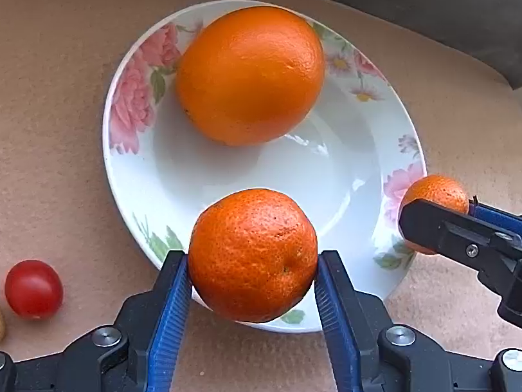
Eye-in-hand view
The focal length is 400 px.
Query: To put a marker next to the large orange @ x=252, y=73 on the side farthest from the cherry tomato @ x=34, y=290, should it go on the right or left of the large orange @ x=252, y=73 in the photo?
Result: right
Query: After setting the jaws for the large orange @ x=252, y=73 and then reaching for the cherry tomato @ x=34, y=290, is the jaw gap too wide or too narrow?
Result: too wide
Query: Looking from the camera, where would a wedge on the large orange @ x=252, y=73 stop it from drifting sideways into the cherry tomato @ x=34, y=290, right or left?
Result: left
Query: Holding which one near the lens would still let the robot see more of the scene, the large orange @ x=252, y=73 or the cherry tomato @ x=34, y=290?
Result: the cherry tomato
